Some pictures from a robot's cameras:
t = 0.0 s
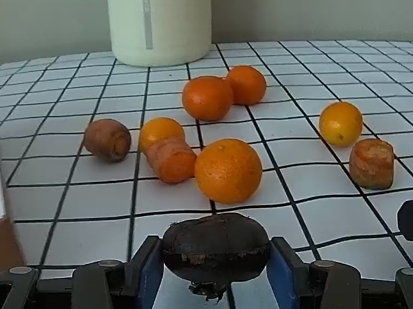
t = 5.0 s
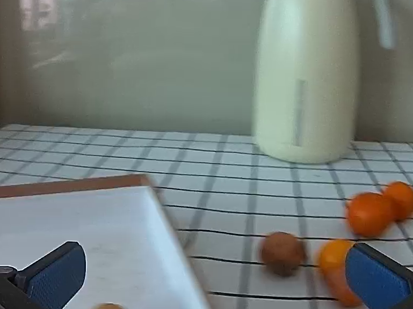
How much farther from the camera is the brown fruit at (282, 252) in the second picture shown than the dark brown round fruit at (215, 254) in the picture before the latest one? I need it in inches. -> 5.5 inches
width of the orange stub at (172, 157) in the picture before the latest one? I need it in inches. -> about 1.1 inches
